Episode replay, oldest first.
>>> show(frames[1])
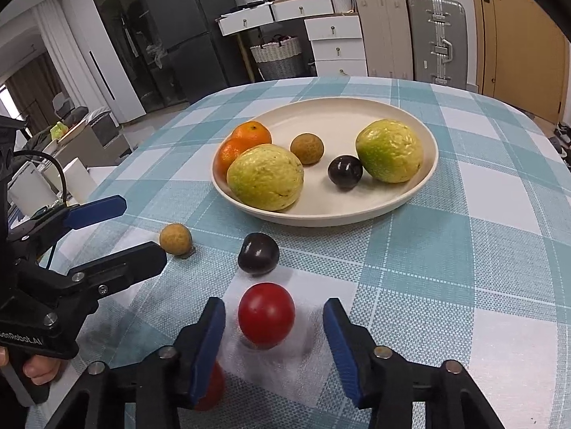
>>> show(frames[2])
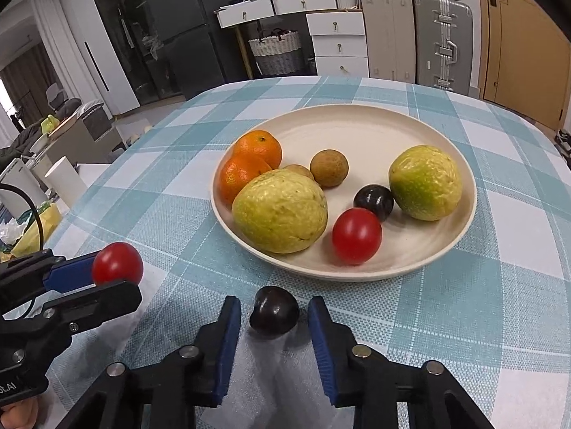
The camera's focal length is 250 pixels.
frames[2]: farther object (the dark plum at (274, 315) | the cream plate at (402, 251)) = cream plate
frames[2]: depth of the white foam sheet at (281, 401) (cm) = 10.9
